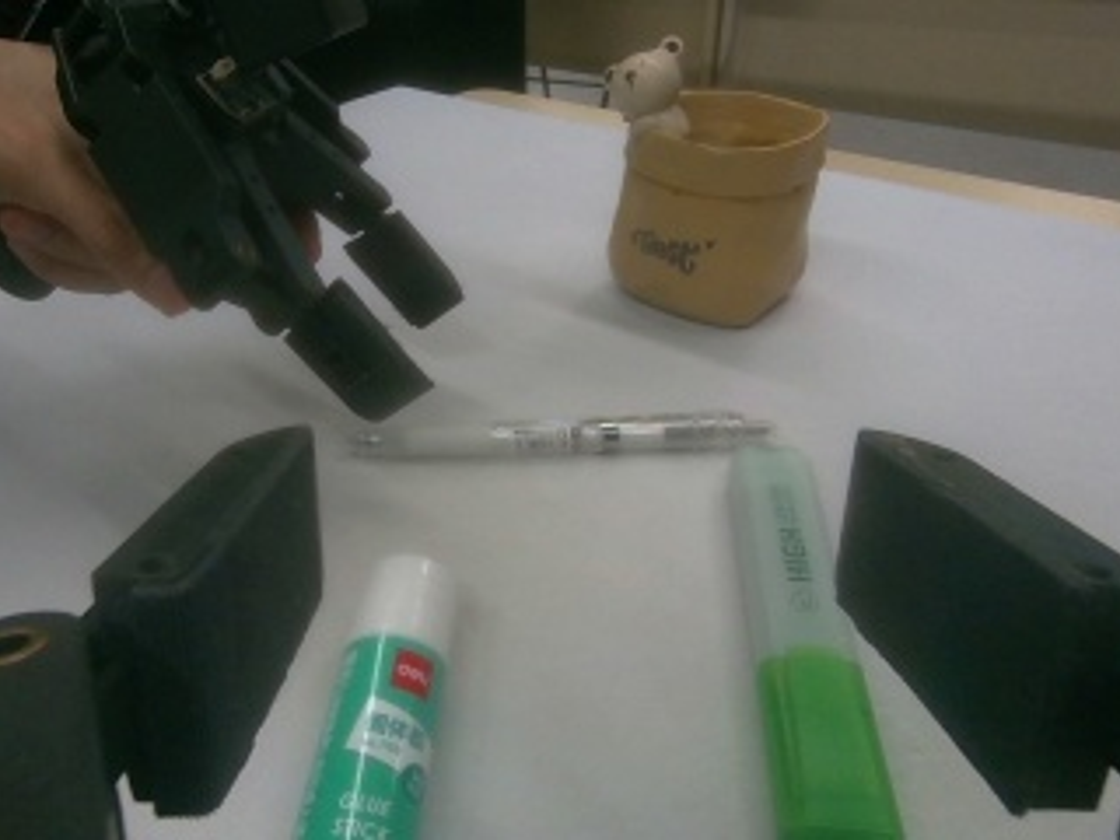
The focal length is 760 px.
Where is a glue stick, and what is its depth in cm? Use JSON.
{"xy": [369, 778], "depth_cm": 15.2}
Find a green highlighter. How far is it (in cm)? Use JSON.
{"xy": [827, 764], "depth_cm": 15.8}
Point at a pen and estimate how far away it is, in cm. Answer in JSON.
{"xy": [705, 428], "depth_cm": 26.6}
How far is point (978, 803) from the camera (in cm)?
16.4
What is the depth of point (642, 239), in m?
0.320
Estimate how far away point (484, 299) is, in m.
0.357
